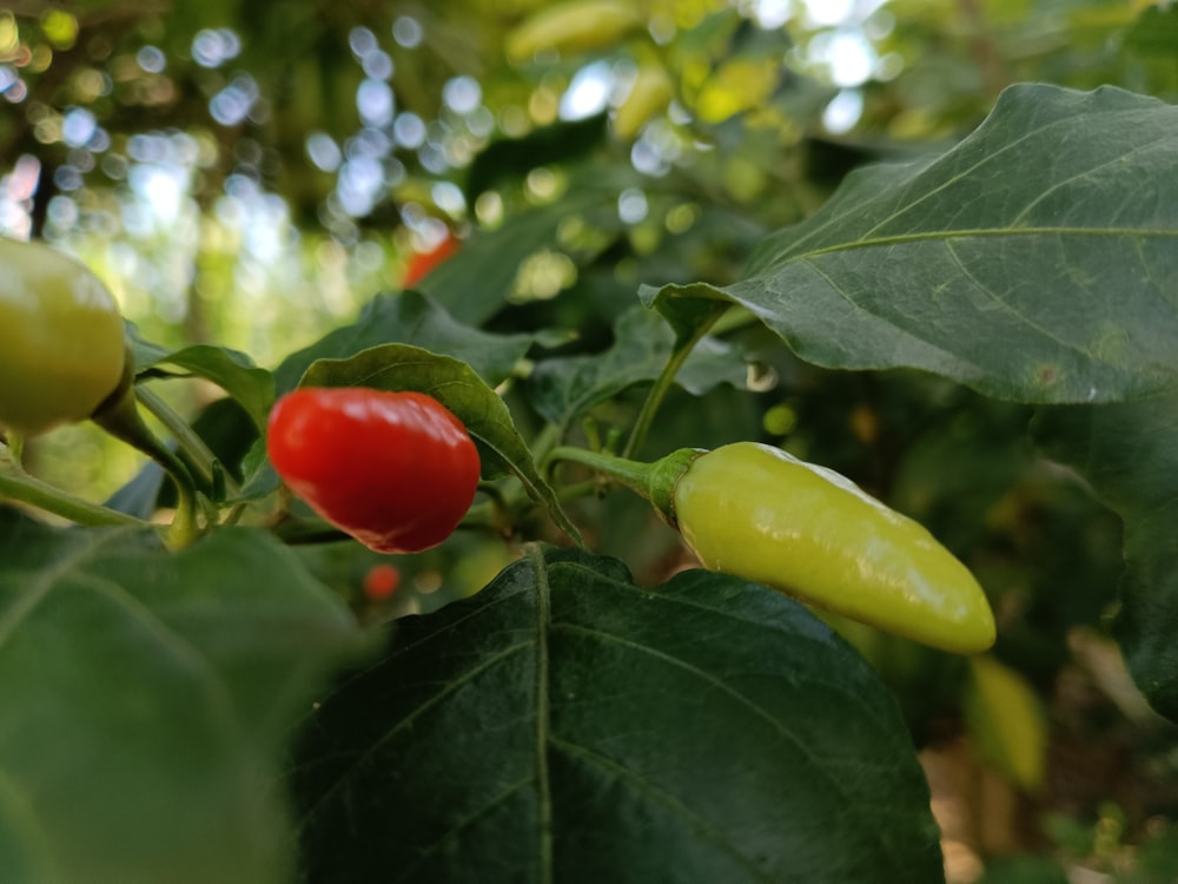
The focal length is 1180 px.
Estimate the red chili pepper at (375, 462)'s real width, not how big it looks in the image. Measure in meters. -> 0.015 meters
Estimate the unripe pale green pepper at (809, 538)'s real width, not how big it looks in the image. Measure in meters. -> 0.013 meters
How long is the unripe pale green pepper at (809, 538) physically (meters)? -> 0.050 meters
